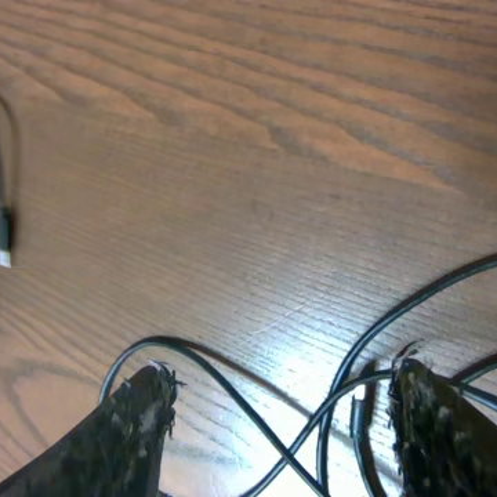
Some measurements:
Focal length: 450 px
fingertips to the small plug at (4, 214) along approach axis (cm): 24.6
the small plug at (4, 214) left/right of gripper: left
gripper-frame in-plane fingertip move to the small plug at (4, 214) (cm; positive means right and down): (-20.6, 4.8)
